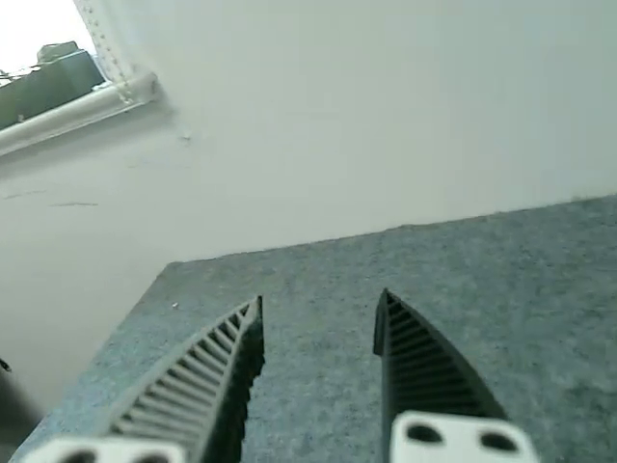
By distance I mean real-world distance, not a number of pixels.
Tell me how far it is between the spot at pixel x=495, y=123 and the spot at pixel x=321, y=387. around 31.9 centimetres
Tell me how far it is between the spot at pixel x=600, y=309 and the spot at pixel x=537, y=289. around 5.1 centimetres
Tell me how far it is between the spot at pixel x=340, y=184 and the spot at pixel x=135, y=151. around 28.2 centimetres
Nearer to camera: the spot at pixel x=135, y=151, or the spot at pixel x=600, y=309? the spot at pixel x=600, y=309
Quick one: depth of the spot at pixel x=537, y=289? around 39.1 centimetres
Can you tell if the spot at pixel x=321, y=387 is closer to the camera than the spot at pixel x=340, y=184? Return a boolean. true
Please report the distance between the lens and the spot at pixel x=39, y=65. around 58.5 centimetres
